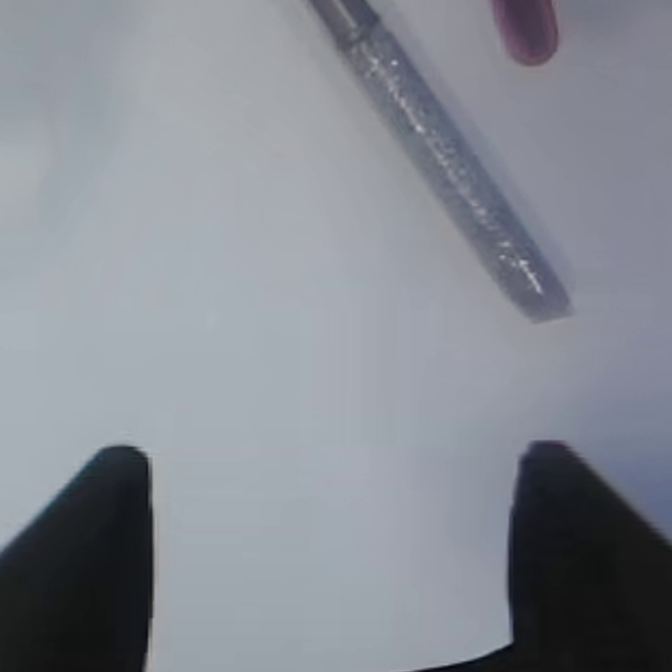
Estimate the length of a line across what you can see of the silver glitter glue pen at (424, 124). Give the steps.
Real span ≈ 1.5 cm
Opposite edges: (399, 142), (445, 111)
Apparent span = √((445 − 399)² + (142 − 111)²) = 55 px
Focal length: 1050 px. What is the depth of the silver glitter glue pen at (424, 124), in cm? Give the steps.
Distance from the camera = focal length × real span ÷ apparent span = 1050 × 1.5 ÷ 55 = 28.6 cm
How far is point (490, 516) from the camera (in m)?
0.317
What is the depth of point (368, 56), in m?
0.279
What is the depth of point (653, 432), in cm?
31.9
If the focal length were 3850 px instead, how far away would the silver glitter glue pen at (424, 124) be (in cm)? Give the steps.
Distance from the camera = focal length × real span ÷ apparent span = 3850 × 1.5 ÷ 55 = 105.0 cm
